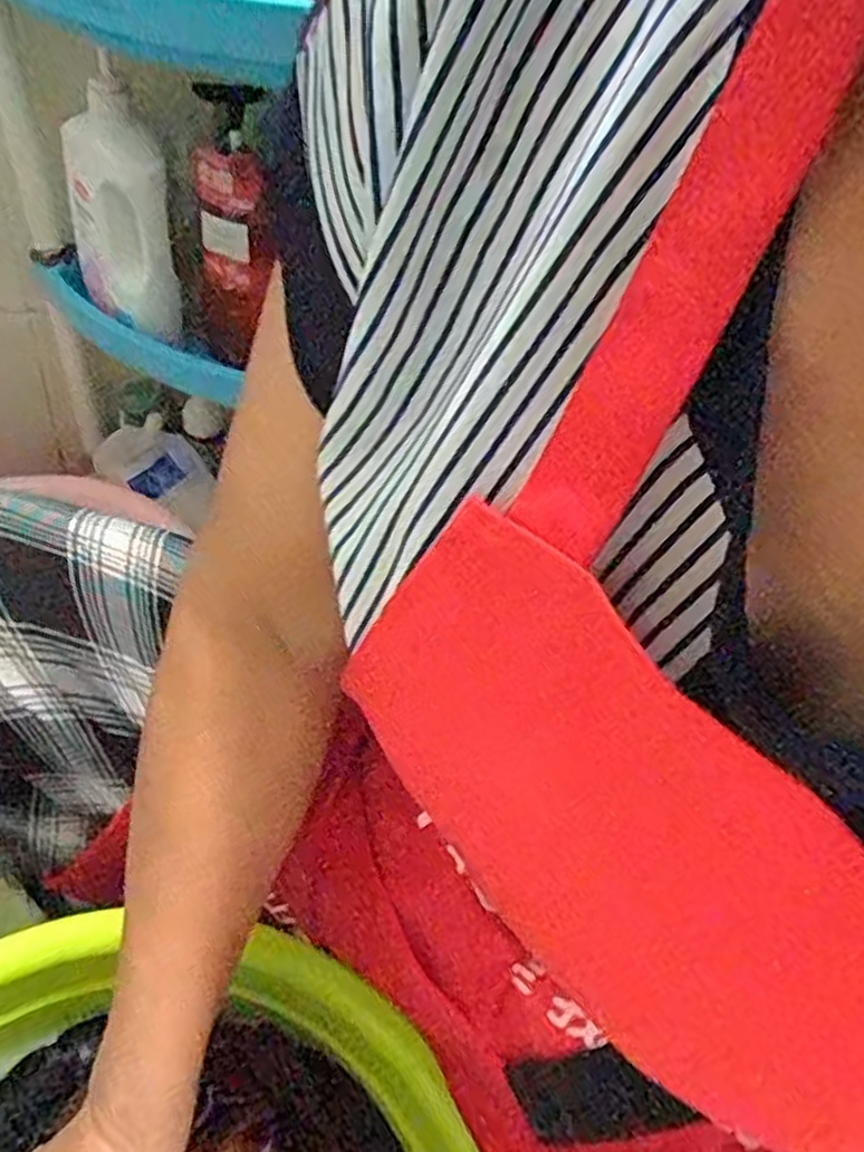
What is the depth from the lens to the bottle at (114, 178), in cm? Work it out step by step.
Opposite edges: (102, 49), (136, 329)
Physical size across the line of sight ≈ 24.3 cm
Apparent size = √((136 - 102)² + (329 - 49)²) = 282 px
Focal length ≈ 810 px
Distance = focal length · physical size / apparent size = 810 · 24.3 / 282 = 69.8 cm
